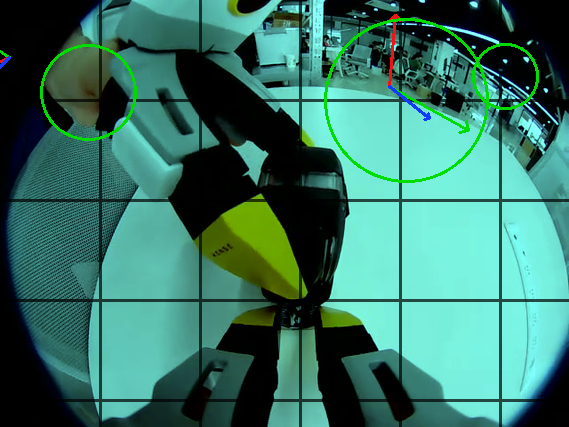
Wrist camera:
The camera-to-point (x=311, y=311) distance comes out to 4.1 in.
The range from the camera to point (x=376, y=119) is 11.6 in.
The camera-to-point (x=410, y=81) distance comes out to 114.9 in.
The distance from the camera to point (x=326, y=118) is 11.3 in.
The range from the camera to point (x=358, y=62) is 117.9 in.
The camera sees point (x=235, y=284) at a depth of 5.4 in.
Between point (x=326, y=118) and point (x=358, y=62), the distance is 178.3 in.
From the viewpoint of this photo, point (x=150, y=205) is 7.5 in away.
